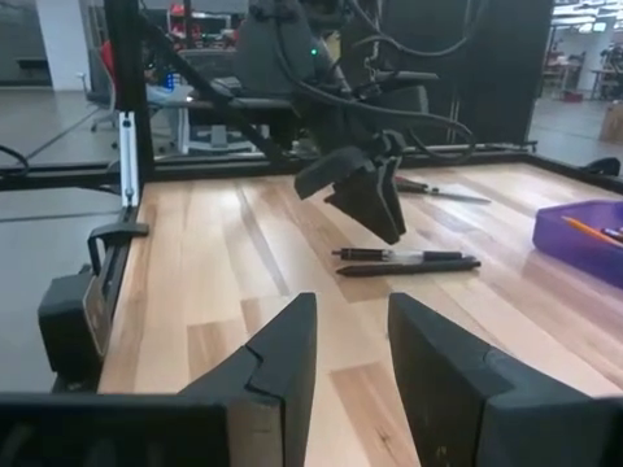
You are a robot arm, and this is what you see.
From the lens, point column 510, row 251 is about 46 centimeters away.
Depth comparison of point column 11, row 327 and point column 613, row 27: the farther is point column 613, row 27.
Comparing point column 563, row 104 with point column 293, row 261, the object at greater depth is point column 563, row 104.
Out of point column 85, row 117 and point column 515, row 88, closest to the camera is point column 515, row 88.
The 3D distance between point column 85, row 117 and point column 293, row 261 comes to 465 centimeters.
